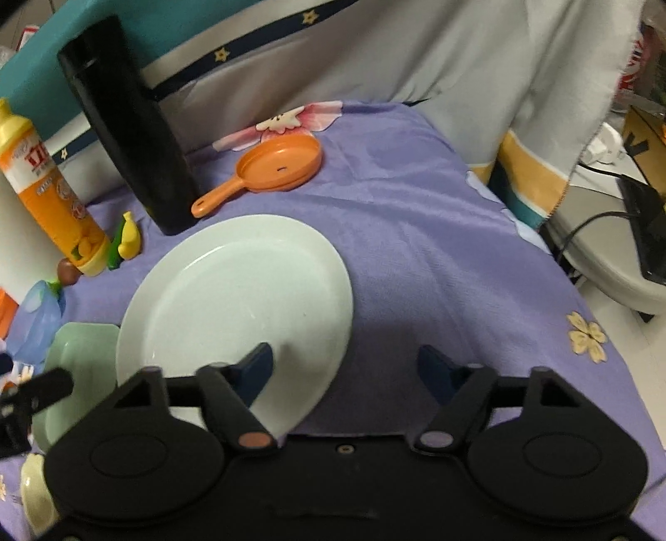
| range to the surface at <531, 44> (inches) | 9.5 |
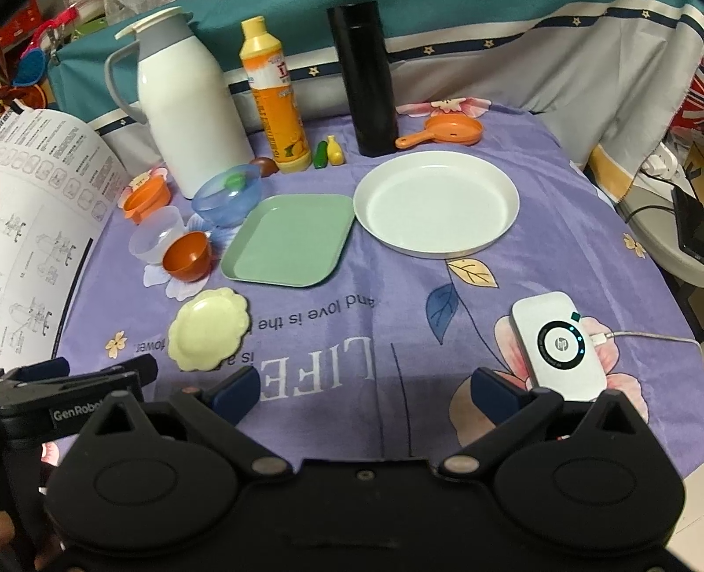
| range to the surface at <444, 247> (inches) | 12.9 |
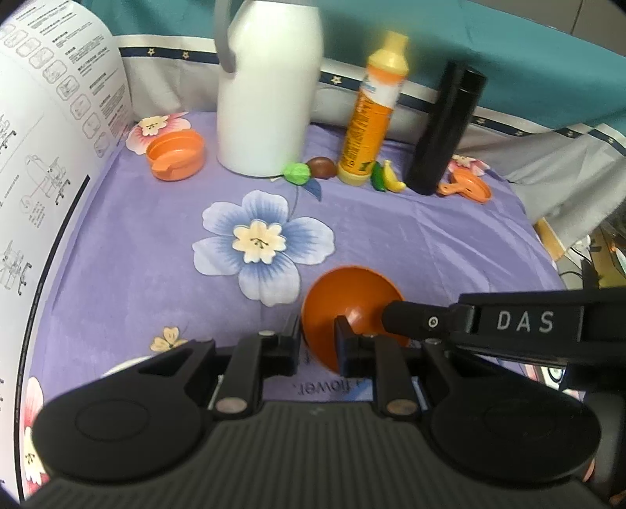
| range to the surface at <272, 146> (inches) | 15.5 |
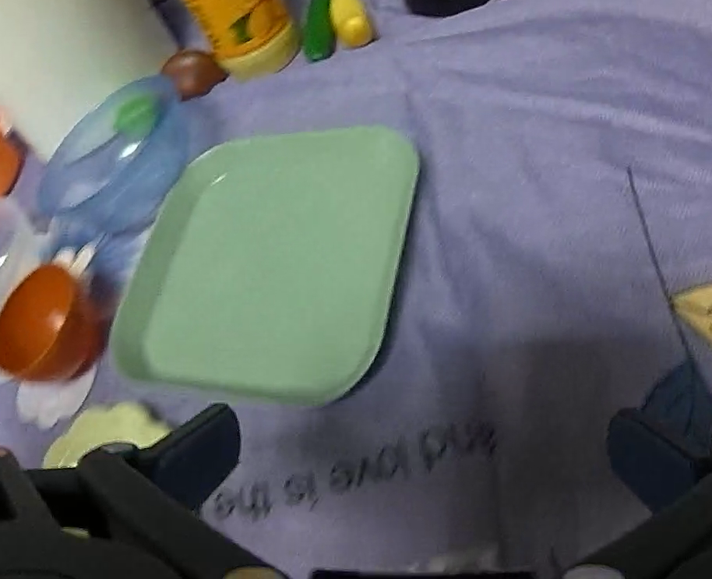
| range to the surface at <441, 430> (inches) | 7.9 |
